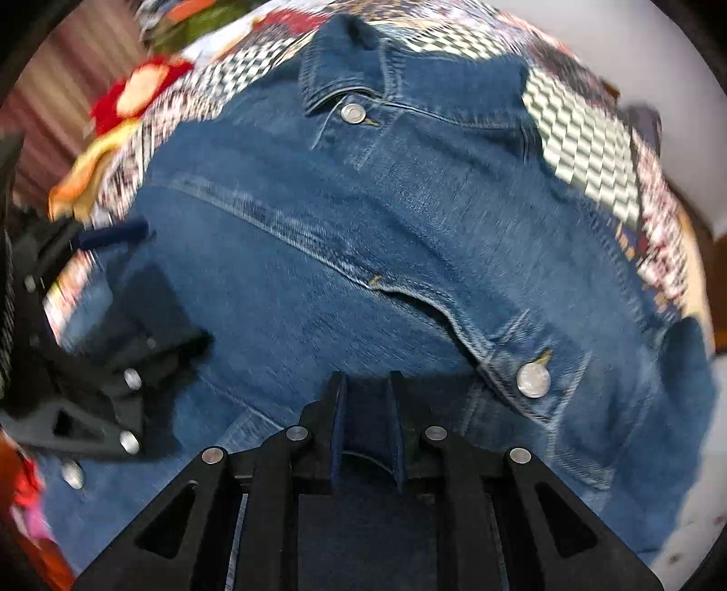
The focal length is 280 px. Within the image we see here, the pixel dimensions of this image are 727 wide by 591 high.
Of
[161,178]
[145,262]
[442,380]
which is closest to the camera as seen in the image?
[442,380]

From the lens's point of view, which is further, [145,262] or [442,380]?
[145,262]

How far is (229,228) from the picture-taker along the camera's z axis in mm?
154

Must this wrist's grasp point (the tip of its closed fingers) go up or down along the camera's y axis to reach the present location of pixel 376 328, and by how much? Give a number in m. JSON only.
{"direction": "up", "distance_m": 0.026}

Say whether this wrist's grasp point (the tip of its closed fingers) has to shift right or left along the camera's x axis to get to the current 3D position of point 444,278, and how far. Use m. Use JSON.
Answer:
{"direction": "right", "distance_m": 0.038}

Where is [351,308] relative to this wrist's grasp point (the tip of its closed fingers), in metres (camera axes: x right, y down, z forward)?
(-0.008, -0.035, 0.003)

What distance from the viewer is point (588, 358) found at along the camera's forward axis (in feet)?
0.39

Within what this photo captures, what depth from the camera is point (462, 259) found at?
144mm

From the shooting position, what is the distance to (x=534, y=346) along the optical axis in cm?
11.3

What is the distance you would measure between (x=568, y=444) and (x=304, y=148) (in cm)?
24.6

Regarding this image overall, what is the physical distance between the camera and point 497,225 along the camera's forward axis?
14.9 cm

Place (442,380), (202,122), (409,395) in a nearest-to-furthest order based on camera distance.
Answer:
(409,395) < (442,380) < (202,122)

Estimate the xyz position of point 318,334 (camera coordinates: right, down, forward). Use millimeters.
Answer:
(-22, 13, 128)

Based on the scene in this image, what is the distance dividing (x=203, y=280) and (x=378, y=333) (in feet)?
0.34

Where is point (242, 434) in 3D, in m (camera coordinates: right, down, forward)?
(-0.053, 0.055, 0.103)

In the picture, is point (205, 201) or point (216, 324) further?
point (205, 201)

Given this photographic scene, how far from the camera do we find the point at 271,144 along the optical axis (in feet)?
0.59

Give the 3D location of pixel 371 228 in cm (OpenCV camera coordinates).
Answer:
(0.3, -4.3, 14.9)

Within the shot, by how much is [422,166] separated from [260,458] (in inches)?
6.87

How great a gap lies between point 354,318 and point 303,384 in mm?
39

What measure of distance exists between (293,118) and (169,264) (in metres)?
0.15

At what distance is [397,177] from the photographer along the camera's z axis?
159mm

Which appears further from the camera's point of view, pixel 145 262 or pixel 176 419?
pixel 145 262

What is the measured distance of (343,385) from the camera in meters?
0.11

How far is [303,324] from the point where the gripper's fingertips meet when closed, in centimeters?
4.2

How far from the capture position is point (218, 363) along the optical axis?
4.75 inches
